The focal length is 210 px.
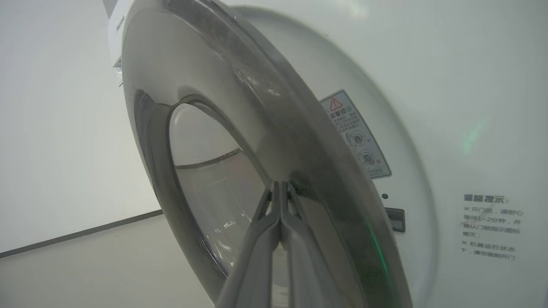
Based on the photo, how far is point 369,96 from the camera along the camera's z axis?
0.557ft

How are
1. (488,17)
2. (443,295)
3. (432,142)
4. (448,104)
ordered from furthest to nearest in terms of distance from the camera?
(443,295), (432,142), (448,104), (488,17)

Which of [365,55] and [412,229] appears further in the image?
[412,229]

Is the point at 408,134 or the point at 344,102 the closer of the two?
the point at 408,134

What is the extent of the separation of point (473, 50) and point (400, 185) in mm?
106

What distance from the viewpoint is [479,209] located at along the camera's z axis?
0.138 meters

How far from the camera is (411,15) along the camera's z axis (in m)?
0.115

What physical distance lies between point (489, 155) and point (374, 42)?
0.103m

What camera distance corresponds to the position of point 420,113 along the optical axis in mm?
147

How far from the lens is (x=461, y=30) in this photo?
0.347ft

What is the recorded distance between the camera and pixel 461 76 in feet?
0.374

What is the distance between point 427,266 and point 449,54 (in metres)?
0.176

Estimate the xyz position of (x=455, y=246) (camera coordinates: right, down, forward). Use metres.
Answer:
(0.149, 0.061, 0.162)

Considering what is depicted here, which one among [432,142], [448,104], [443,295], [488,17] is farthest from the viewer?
[443,295]

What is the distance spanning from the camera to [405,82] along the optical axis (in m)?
0.144

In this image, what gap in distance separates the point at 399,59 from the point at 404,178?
0.093 metres

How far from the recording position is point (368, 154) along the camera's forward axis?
0.605ft

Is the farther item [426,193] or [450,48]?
[426,193]

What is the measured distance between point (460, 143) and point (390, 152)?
0.049 metres

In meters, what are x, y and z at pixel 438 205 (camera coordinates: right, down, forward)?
(0.134, 0.028, 0.164)

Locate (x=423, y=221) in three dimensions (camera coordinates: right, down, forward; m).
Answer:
(0.131, 0.044, 0.176)

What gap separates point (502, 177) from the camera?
118 millimetres

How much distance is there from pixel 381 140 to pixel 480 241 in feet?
0.337
